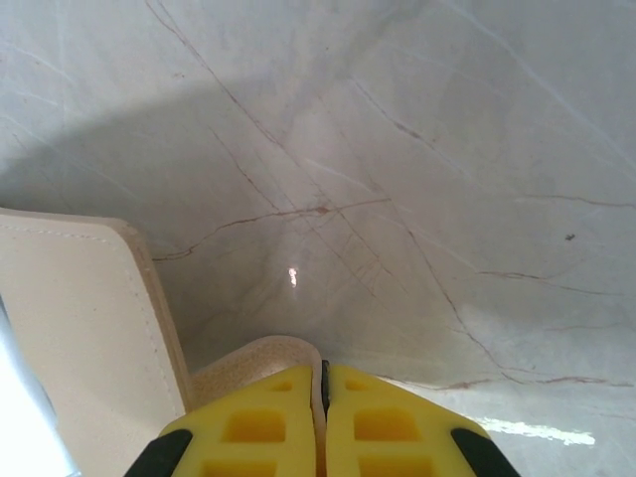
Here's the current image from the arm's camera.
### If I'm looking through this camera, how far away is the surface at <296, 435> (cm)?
about 6.1 cm

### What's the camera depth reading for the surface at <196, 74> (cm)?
about 7.8 cm

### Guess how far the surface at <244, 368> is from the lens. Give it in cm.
about 9.6 cm

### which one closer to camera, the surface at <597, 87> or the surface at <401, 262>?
the surface at <597, 87>

